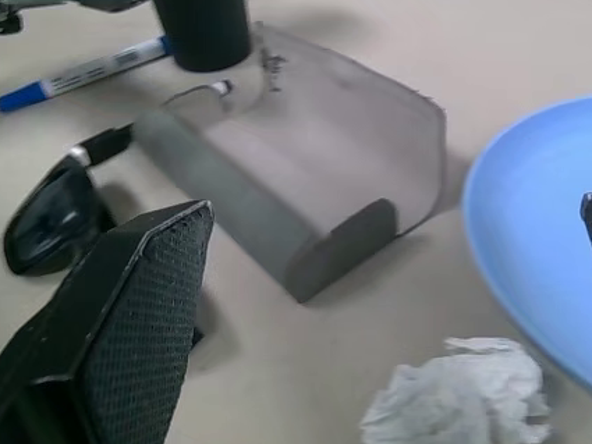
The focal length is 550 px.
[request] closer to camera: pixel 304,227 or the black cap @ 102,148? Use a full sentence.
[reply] Between pixel 304,227 and the black cap @ 102,148, the lens is nearest to pixel 304,227.
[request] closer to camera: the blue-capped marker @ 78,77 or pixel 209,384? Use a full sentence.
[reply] Between the blue-capped marker @ 78,77 and pixel 209,384, the lens is nearest to pixel 209,384.
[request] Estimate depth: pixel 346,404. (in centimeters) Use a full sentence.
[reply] The distance from the camera to pixel 346,404 is 19.0 cm.
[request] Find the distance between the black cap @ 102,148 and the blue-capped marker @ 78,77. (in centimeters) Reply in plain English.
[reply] Straight-line distance, the black cap @ 102,148 to the blue-capped marker @ 78,77: 12.5 cm.
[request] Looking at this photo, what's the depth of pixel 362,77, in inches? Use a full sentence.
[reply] The distance from the camera to pixel 362,77 is 10.1 in.
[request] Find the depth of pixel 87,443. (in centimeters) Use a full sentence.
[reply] Pixel 87,443 lies at roughly 6.3 cm from the camera.
